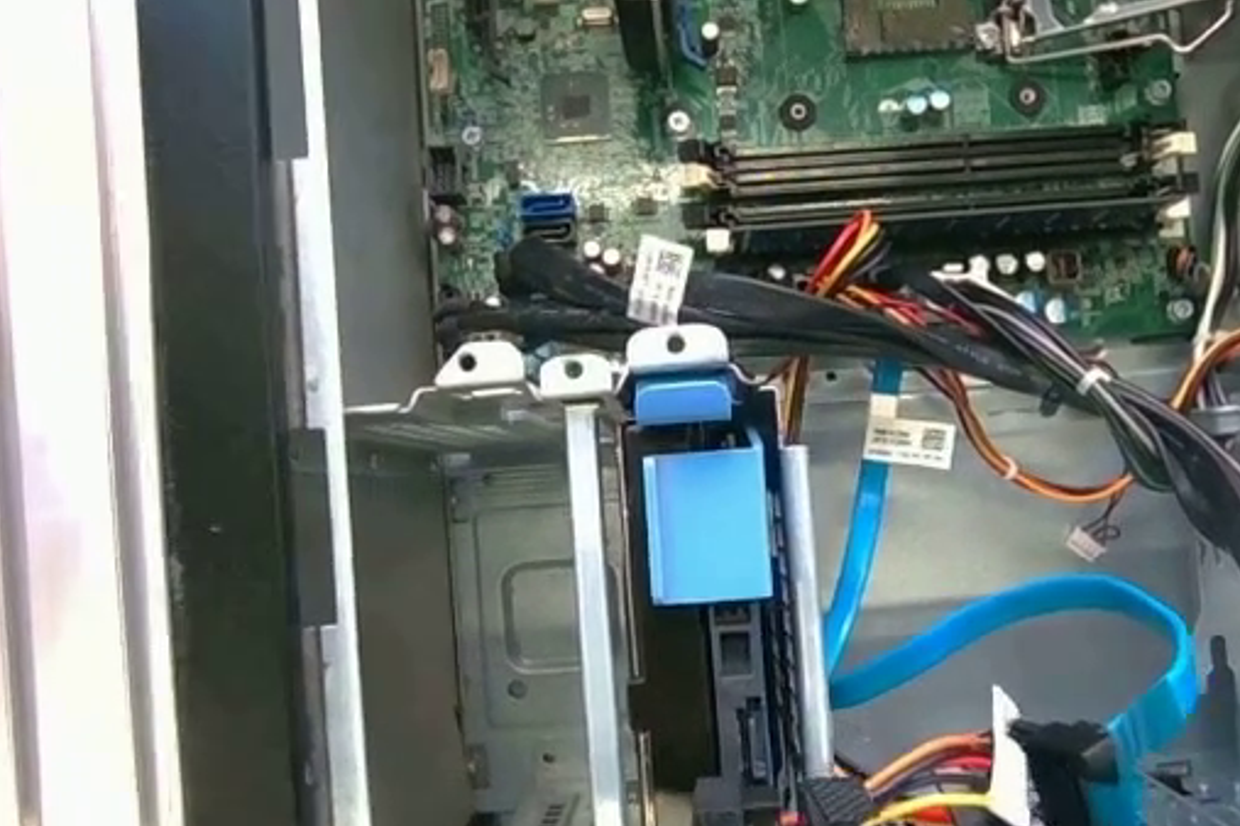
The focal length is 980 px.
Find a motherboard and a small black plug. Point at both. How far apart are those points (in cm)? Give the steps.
Motherboard: pixel (913, 52), depth: about 31.4 cm
Small black plug: pixel (827, 802), depth: about 14.5 cm
Difference in the image plane: about 18.9 cm
Depth difference = 31.4 - 14.5 = 16.9 cm
Total distance = sqrt(difference in the image plane^2 + depth difference^2) = sqrt(18.9^2 + 16.9^2) = 25.4 cm
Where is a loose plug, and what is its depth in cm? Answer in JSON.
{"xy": [1040, 756], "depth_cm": 13.0}
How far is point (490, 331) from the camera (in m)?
0.275
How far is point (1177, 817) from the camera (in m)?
0.292
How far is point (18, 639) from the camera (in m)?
0.324
